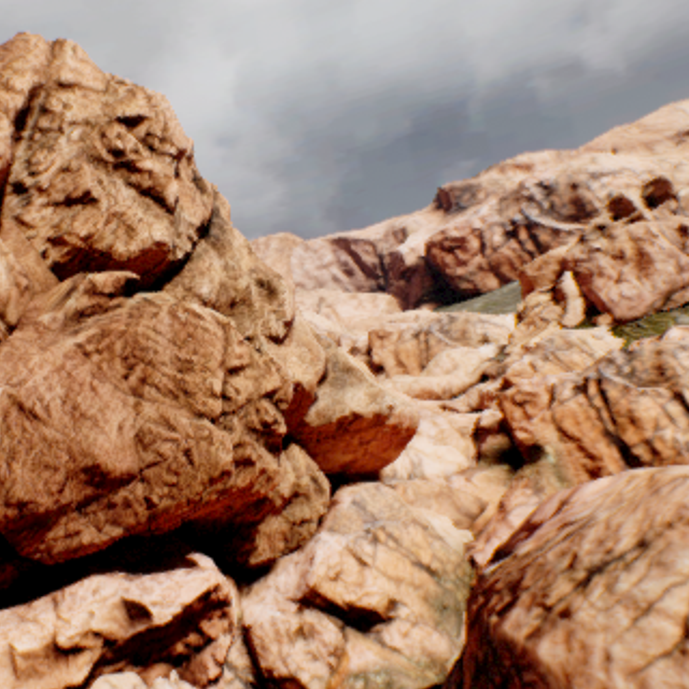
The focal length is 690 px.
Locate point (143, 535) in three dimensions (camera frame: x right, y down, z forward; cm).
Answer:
(-807, 749, 2655)

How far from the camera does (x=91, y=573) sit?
24238 mm

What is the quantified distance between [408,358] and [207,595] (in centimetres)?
4932

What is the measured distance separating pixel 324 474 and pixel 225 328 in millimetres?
12104

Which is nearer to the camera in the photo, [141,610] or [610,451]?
[141,610]

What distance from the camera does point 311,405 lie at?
32.1 m

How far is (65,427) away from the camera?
2194 cm

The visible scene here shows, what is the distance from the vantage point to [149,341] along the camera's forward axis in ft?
80.8

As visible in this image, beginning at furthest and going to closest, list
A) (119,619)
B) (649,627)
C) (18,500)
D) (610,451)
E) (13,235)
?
(610,451) → (13,235) → (119,619) → (18,500) → (649,627)

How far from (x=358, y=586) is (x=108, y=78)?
82.5 feet

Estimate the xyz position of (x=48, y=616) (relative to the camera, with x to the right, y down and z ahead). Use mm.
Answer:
(-9831, 8984, 21703)

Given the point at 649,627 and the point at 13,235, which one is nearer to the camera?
the point at 649,627

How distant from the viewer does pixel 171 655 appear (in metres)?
26.2

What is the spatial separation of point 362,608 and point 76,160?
2210cm

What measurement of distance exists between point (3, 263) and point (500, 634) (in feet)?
67.8

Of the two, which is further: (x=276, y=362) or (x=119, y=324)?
(x=276, y=362)

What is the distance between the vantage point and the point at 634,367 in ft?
129

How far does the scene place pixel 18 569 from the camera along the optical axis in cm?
2307

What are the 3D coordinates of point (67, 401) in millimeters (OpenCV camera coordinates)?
(-9494, 1943, 22235)

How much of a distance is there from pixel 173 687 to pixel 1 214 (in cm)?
2000

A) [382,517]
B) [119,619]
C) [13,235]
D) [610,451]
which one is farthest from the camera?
[610,451]

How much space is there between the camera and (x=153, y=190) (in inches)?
1141

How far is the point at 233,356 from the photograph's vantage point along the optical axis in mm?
26794
